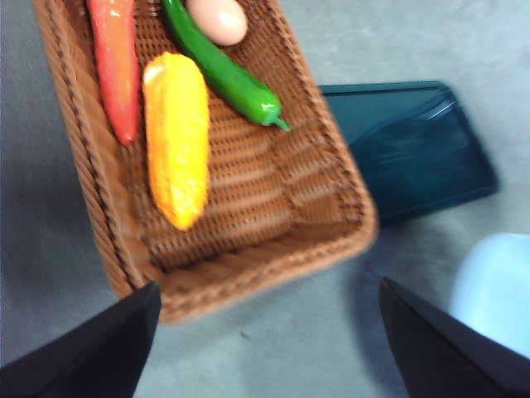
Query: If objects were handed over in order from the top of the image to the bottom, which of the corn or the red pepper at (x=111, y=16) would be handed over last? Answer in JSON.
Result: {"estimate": "the corn"}
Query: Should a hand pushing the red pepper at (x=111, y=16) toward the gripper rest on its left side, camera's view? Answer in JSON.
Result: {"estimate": "yes"}
